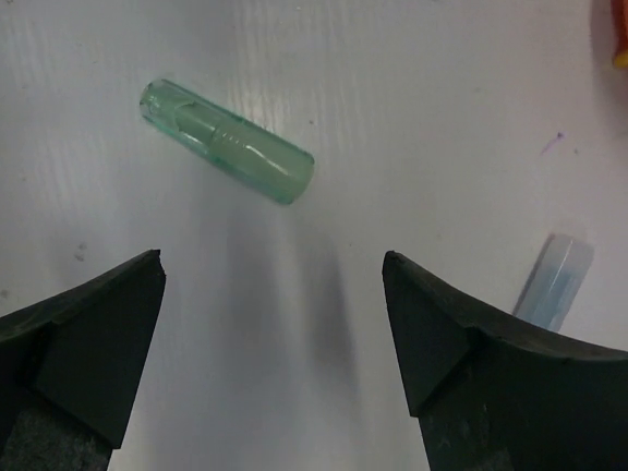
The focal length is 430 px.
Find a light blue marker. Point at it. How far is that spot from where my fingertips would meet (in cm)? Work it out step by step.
Where the fingertips would meet: pixel (271, 261), depth ≈ 14.9 cm
Light blue marker: pixel (554, 280), depth ≈ 22.5 cm
Ahead = object depth - fingertip depth = 22.5 - 14.9 = 7.6 cm
Right of the fingertips ≈ 14.7 cm
Down from the fingertips ≈ 2.1 cm
Total distance = √(ahead² + right² + down²) = √(7.6² + 14.7² + 2.1²) = 16.7 cm
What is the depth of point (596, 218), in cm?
23.6
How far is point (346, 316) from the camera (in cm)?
22.4
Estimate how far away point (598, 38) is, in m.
0.224
